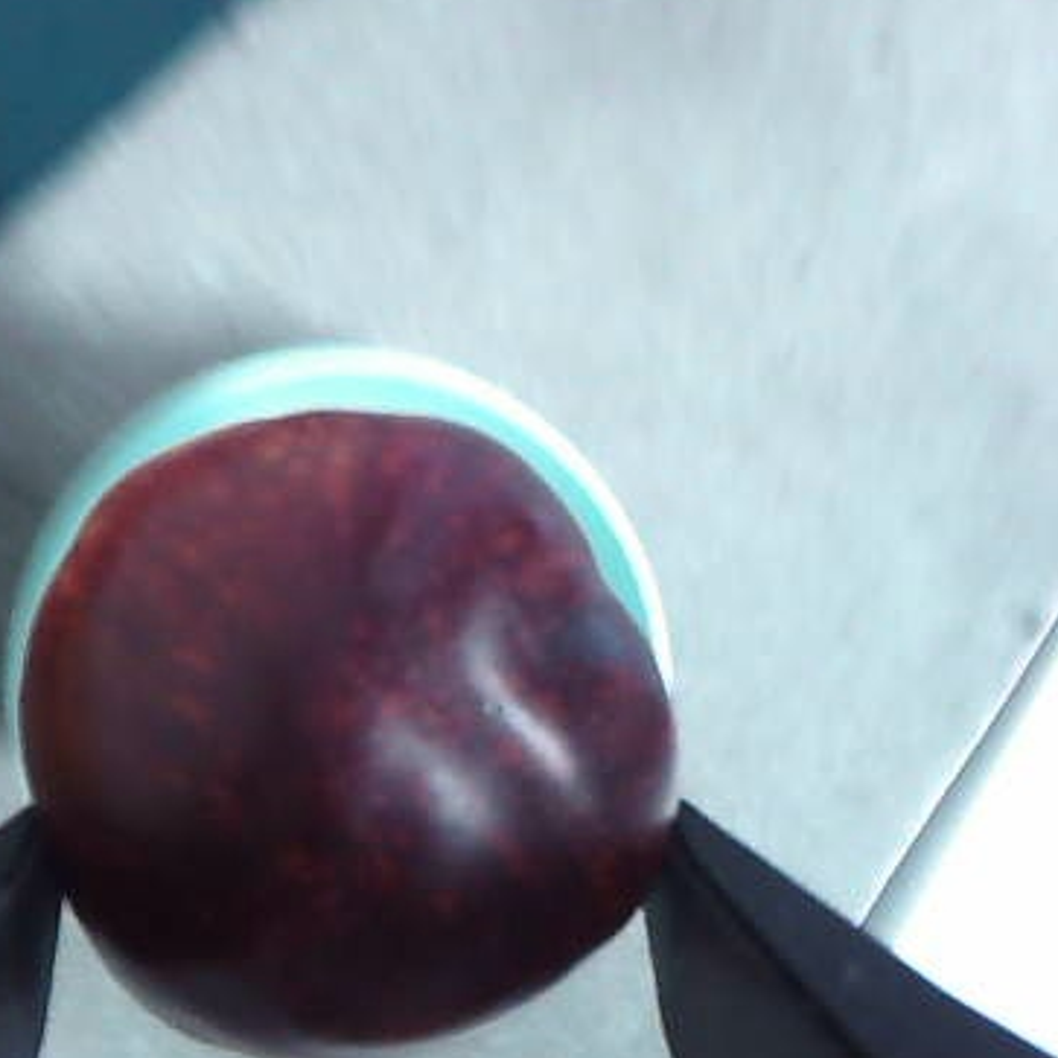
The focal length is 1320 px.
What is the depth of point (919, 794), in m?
0.318
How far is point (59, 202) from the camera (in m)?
0.303
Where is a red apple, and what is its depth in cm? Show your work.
Position in the image: (351, 718)
Edges: (243, 427), (444, 1029)
Apparent size = sqrt((444 - 243)^2 + (1029 - 427)^2) = 635 px
Physical size ≈ 5.1 cm
Depth = focal length * physical size / apparent size = 1320 * 5.1 / 635 = 10.6 cm
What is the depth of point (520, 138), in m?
0.334
